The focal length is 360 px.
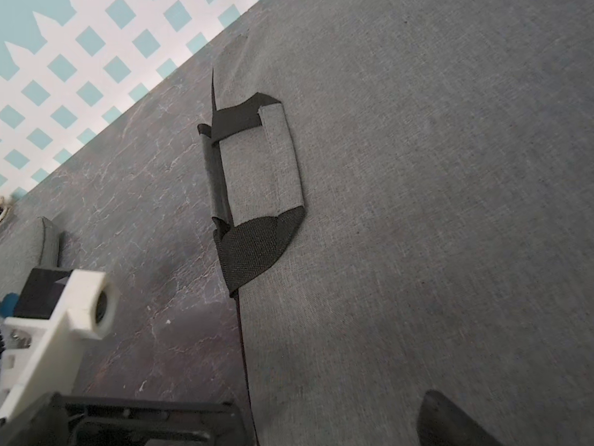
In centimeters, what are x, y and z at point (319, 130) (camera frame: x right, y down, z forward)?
(1.4, -6.1, 25.9)

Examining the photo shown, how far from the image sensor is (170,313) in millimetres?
288

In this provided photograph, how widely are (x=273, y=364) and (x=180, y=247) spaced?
16.7cm

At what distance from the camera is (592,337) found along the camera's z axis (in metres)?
0.140

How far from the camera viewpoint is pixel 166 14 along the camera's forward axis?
0.504 meters

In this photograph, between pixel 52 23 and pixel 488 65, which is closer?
pixel 488 65

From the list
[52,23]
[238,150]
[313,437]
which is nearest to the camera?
[313,437]

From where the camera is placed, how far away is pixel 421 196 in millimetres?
196

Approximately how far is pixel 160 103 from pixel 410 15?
1.141ft

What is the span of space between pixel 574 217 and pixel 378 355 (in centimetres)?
9.2

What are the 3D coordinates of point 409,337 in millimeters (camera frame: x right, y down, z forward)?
(47, 46, 165)

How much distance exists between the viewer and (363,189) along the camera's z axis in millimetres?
215

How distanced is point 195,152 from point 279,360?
0.855 feet

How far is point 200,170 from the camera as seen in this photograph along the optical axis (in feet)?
1.197

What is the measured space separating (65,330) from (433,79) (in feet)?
0.831

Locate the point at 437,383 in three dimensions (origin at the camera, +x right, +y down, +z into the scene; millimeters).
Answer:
(53, 58, 151)

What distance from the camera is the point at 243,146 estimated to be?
0.301 meters

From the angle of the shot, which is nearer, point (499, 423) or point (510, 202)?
point (499, 423)

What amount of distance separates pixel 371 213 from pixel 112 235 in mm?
308

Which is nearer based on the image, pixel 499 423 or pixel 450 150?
pixel 499 423

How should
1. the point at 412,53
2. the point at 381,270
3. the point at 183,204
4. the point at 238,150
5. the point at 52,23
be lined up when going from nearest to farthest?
the point at 381,270
the point at 412,53
the point at 238,150
the point at 183,204
the point at 52,23

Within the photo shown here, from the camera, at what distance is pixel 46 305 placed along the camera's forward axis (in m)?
0.181

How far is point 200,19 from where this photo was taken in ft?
1.719
